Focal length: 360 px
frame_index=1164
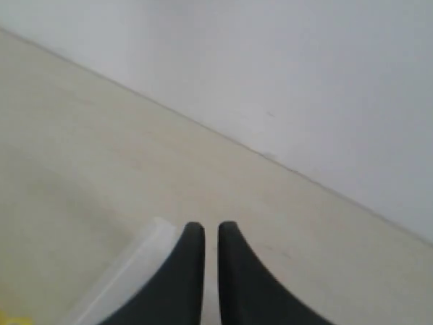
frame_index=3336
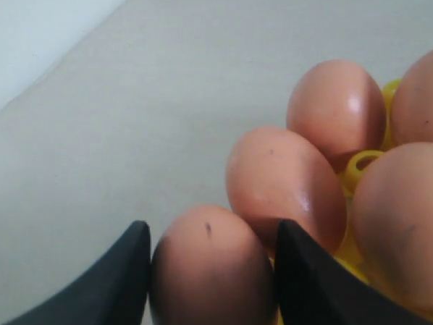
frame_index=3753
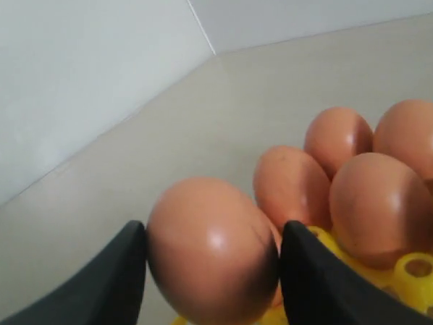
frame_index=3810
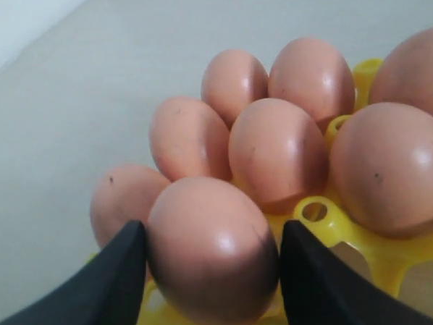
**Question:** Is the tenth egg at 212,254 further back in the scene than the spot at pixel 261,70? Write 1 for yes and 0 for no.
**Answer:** 0

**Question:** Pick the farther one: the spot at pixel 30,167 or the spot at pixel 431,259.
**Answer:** The spot at pixel 30,167.

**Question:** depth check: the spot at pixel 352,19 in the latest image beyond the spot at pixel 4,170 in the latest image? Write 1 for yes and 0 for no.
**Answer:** 0

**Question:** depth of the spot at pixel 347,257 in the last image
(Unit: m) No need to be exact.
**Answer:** 0.13 meters.

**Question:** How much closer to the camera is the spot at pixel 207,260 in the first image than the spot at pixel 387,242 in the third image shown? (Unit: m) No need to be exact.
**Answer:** 0.06 meters.

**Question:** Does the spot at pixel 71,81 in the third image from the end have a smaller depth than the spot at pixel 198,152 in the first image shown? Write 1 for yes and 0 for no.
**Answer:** 0

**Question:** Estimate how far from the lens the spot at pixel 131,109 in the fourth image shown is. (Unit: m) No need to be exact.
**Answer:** 0.35 meters.

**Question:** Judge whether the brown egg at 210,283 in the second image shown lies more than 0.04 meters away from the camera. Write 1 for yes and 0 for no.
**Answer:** 1

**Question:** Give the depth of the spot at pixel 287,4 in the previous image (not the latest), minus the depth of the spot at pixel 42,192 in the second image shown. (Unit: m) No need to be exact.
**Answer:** 0.25 meters.

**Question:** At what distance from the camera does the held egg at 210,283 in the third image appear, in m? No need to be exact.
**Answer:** 0.09 meters.

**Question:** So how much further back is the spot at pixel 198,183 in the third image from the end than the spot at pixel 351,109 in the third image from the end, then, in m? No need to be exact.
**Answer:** 0.11 meters.

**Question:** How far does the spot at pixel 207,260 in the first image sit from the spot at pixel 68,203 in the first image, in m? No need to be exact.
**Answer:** 0.33 meters.

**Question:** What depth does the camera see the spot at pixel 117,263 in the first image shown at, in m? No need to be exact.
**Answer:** 0.35 meters.

